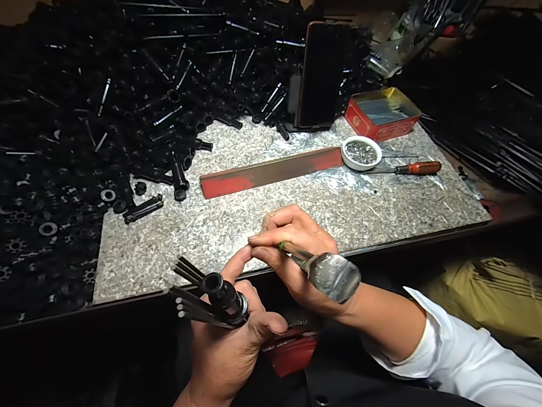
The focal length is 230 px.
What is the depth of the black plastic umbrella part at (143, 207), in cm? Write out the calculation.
Edge pixels: (123, 219), (162, 198)
Actual size across the view ≈ 6.8 cm
Size in the image = √((162 − 123)² + (219 − 198)²) = 44 px
Depth = focal length × actual size / size in the image = 230 × 6.8 / 44 = 35.5 cm
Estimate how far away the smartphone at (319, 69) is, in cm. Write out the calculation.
Edge pixels: (329, 23), (314, 129)
Actual size across the view ≈ 19.5 cm
Size in the image = √((329 − 314)² + (129 − 23)²) = 107 px
Depth = focal length × actual size / size in the image = 230 × 19.5 / 107 = 41.9 cm
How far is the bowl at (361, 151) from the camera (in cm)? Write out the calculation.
Edge pixels: (341, 153), (382, 153)
Actual size across the view ≈ 7.8 cm
Size in the image = 382 − 341 = 41 px
Depth = focal length × actual size / size in the image = 230 × 7.8 / 41 = 43.8 cm
